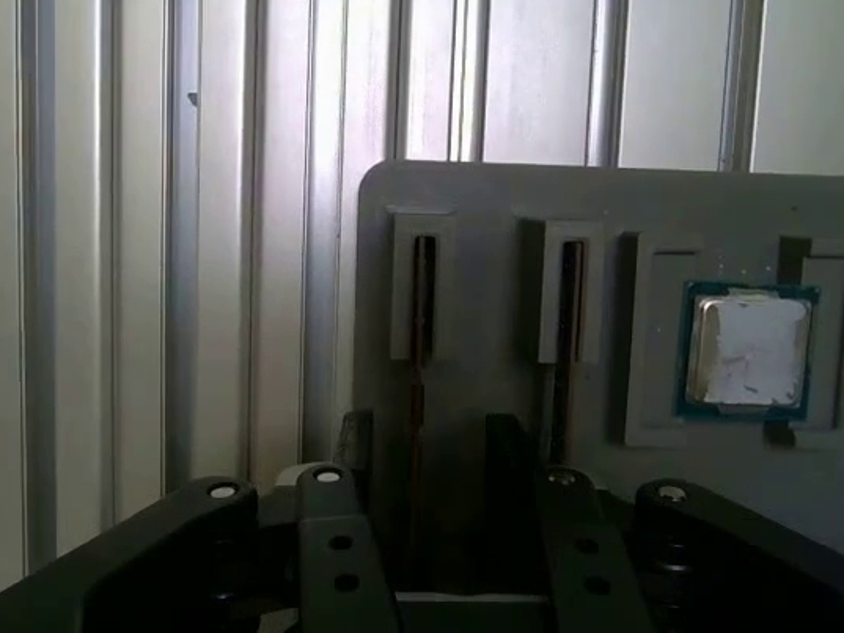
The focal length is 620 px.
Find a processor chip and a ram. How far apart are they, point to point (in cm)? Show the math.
Processor chip: at (745, 349), depth: about 16.2 cm
Ram: at (420, 300), depth: about 14.8 cm
Difference across the image: about 8.8 cm
Depth difference = 16.2 - 14.8 = 1.4 cm
Distance = sqrt(difference across the image^2 + depth difference^2) = sqrt(8.8^2 + 1.4^2) = 8.9 cm
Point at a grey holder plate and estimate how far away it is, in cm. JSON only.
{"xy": [510, 214], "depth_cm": 16.7}
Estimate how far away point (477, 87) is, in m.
0.174
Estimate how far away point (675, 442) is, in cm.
16.7
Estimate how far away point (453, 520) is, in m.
0.176
